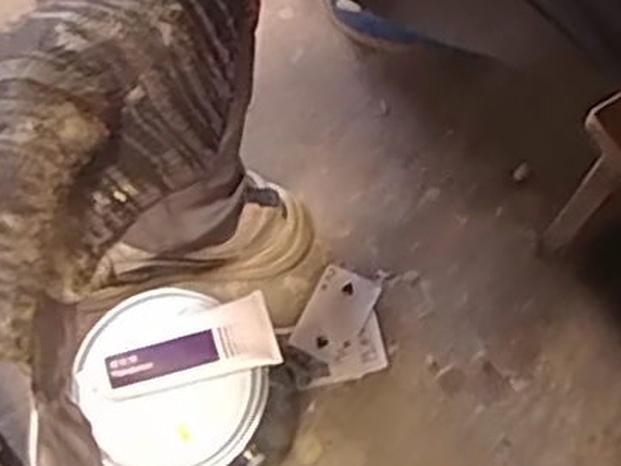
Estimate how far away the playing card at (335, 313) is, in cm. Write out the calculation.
Endpoints: (358, 274), (313, 357)
Actual size ≈ 8.7 cm
Apparent size = √((358 − 313)² + (357 − 274)²) = 94 px
Focal length ≈ 890 px
Distance from the camera = focal length × actual size / apparent size = 890 × 8.7 / 94 = 82.4 cm
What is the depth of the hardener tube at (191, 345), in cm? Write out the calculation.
Endpoints: (73, 379), (272, 324)
Actual size ≈ 15.1 cm
Apparent size = √((272 − 73)² + (379 − 324)²) = 206 px
Distance from the camera = focal length × actual size / apparent size = 890 × 15.1 / 206 = 65.2 cm
